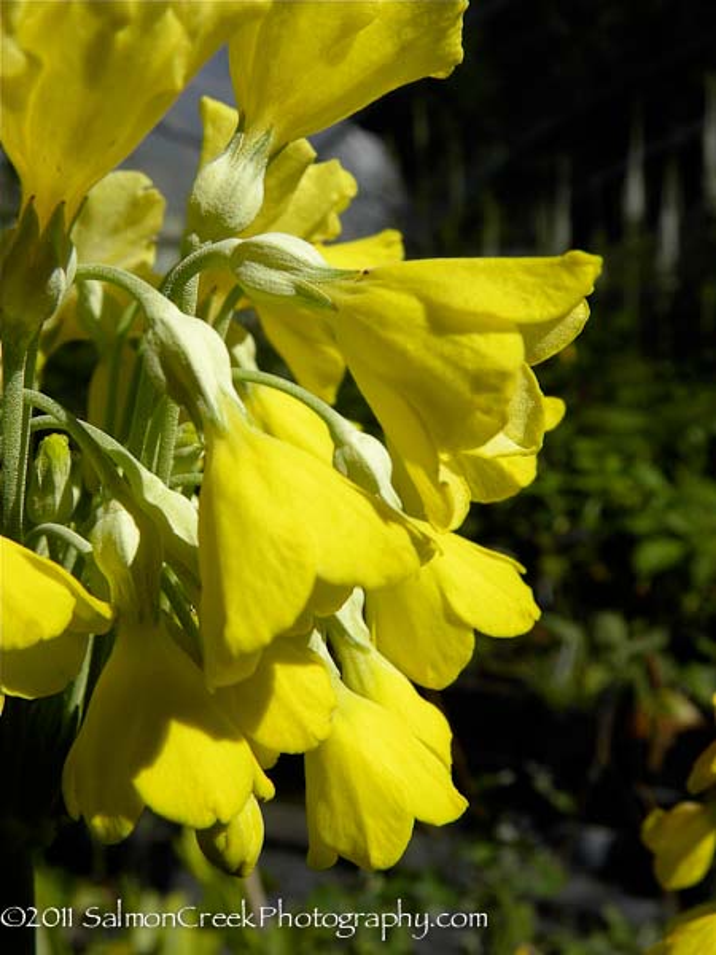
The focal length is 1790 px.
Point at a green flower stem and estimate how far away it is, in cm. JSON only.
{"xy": [85, 444], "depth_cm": 13.0}
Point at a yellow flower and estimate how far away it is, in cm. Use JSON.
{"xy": [438, 350], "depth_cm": 12.4}
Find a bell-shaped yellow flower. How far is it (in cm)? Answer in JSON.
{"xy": [282, 545], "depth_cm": 12.0}
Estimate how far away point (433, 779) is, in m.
0.138
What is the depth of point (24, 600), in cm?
11.9
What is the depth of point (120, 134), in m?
0.126
